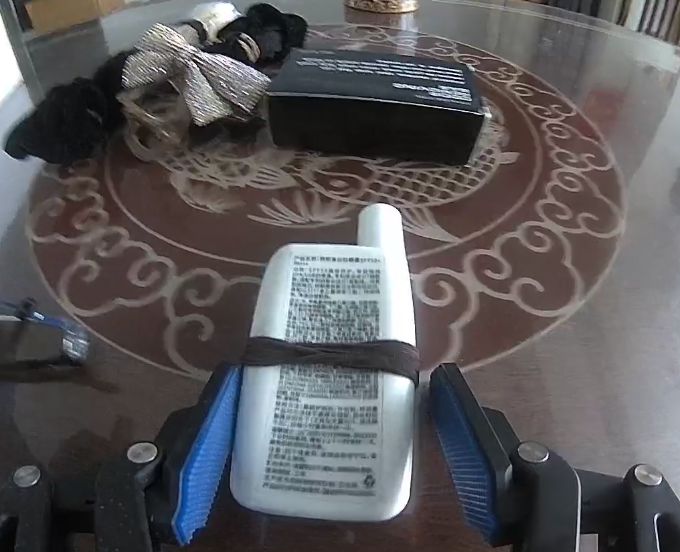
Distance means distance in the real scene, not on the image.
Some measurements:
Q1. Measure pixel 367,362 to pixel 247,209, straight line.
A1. Around 10.7 centimeters

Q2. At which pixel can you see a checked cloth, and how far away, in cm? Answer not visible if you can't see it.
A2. not visible

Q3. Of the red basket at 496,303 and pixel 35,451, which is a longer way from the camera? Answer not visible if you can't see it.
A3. not visible

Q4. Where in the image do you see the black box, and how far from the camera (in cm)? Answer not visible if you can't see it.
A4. 373,102, 18.1 centimeters

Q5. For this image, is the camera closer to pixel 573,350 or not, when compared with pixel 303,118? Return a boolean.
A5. True

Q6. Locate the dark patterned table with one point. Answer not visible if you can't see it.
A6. 628,342

